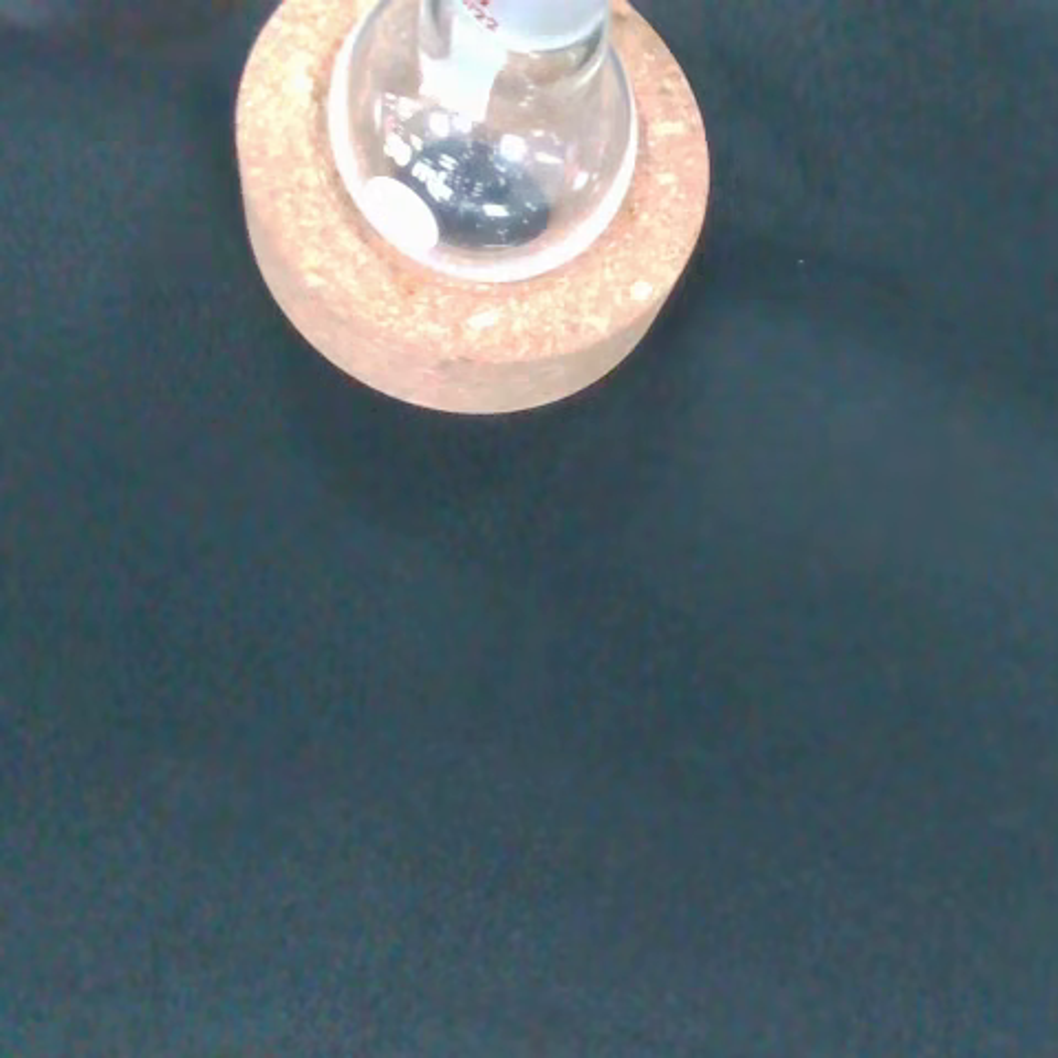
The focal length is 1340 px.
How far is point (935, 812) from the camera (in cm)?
25.1
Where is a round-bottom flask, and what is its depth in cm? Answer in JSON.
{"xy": [481, 122], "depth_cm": 20.6}
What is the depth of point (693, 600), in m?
0.248
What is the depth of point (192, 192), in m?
0.241
